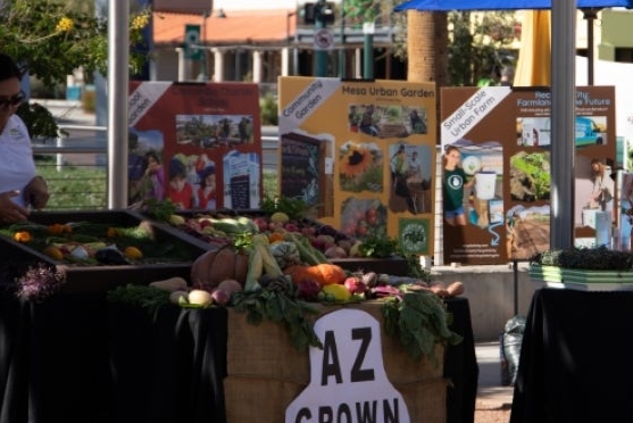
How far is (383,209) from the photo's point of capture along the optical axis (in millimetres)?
13580

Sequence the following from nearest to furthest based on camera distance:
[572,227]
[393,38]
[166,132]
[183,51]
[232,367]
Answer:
[232,367] → [572,227] → [166,132] → [393,38] → [183,51]

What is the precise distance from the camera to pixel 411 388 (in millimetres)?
8377

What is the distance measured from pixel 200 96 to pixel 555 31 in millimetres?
3196

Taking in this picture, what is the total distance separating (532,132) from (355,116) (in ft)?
4.38

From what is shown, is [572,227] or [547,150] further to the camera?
[547,150]

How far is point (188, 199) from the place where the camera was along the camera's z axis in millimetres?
12693

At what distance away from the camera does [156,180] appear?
1263 cm

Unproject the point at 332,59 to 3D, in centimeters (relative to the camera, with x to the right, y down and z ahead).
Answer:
(54, -517, 6224)

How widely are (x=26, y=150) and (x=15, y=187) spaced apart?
0.69 feet

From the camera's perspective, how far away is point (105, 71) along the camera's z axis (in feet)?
41.6

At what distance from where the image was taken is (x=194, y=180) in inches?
502

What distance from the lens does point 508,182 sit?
13549 millimetres

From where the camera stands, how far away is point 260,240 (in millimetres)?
8247

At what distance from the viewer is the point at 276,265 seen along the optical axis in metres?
8.26

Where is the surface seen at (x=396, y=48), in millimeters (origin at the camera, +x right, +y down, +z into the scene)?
(1771, -3641, 40658)

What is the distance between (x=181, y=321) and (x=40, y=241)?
121 centimetres

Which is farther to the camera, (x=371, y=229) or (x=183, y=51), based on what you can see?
(x=183, y=51)

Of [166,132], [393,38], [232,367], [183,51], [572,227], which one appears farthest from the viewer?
[183,51]

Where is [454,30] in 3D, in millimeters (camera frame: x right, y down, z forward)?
(2637, -3484, 34923)

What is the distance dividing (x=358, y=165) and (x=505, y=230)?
3.95 feet

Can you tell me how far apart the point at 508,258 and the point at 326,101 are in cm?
179

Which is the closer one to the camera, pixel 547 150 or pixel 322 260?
pixel 322 260
